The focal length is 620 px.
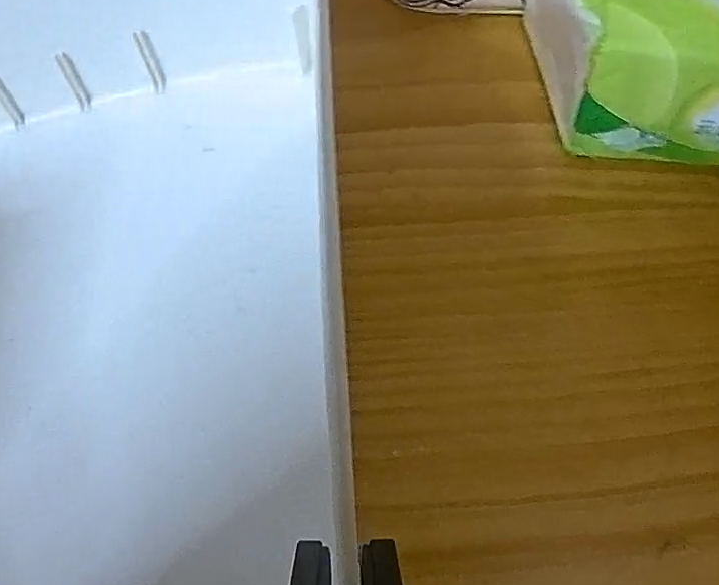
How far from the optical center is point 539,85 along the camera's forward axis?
9.94 inches

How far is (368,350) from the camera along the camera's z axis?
0.663 ft

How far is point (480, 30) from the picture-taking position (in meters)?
0.27

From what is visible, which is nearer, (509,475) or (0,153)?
(509,475)

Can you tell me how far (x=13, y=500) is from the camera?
0.18 metres

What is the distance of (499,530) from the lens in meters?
0.17

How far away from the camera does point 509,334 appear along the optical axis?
0.658 ft

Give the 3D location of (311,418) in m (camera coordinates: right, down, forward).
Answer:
(-0.014, 0.037, 0.180)

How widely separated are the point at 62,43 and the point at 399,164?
6.08 inches

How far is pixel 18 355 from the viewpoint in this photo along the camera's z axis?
20.2 cm

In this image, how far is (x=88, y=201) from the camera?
0.23m

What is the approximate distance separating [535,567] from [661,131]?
0.537 ft

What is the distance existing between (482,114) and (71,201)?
0.17 metres

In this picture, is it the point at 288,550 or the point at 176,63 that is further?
the point at 176,63

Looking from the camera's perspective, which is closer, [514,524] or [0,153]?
[514,524]

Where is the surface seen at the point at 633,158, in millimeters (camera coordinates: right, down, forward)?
(109, -57, 226)

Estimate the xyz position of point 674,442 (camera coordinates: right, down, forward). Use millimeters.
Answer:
(103, 46, 178)

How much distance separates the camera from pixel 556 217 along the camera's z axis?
8.66 inches

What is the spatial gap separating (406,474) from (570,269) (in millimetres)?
93

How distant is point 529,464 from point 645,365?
0.05 metres

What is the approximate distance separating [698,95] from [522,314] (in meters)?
0.11
